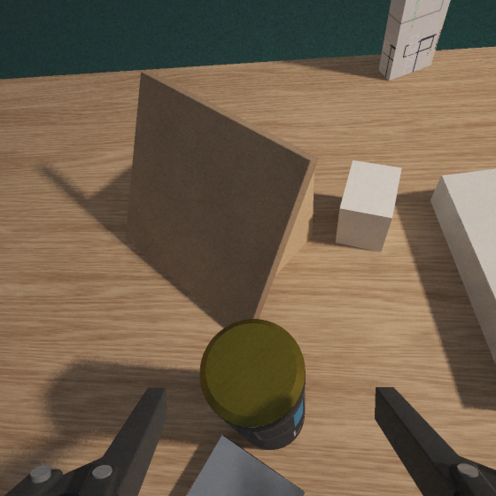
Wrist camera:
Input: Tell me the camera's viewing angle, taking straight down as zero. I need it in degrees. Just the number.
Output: 32
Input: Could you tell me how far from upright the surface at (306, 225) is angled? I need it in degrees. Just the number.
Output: 0
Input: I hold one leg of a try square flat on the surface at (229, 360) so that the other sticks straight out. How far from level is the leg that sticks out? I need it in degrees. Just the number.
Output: 90
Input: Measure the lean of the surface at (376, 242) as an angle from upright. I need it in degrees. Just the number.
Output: 0
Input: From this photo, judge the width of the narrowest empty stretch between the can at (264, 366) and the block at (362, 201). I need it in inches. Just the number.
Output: 5
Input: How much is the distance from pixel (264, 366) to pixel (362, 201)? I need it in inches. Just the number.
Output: 8
